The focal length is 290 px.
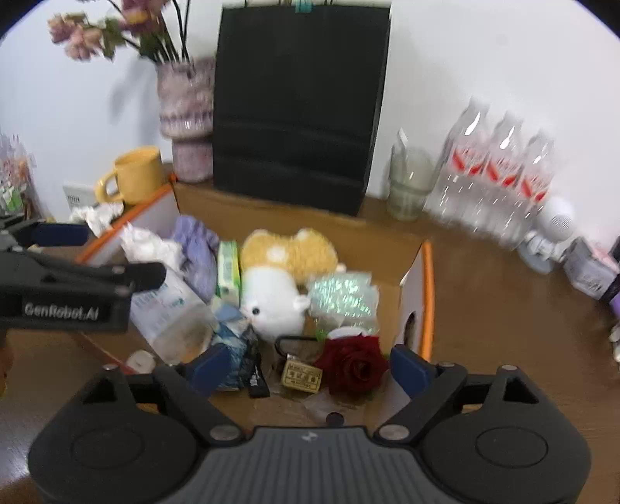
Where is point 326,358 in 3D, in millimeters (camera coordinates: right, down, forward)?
(13, 65, 231)

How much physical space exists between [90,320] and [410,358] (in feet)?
0.482

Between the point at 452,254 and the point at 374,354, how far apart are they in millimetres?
265

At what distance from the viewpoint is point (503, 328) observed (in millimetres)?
304

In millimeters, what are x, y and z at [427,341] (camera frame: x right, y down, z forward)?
(85, 45, 196)

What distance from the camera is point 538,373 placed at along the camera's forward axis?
0.837ft

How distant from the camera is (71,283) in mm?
96

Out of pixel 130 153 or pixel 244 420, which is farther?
pixel 130 153

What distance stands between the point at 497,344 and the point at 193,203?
0.425m

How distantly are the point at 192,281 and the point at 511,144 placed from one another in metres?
0.494

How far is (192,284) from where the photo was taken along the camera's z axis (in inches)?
11.25

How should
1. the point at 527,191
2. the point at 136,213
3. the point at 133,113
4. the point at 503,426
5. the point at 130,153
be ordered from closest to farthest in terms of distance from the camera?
the point at 503,426 → the point at 136,213 → the point at 527,191 → the point at 130,153 → the point at 133,113

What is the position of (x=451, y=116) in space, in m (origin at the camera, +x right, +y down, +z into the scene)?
(0.231, -0.269, 0.379)

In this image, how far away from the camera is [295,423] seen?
0.215m

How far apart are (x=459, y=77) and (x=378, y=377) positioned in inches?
17.73

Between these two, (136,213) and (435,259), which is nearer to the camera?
(136,213)

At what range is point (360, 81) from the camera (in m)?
0.301

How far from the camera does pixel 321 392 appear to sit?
23.5 cm

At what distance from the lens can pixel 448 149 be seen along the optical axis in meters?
0.389

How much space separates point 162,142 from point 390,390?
2.364 feet

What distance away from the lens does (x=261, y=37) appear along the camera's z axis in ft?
0.969

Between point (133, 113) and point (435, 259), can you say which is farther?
point (133, 113)

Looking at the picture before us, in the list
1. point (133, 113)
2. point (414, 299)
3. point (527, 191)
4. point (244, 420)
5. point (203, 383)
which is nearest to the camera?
point (203, 383)
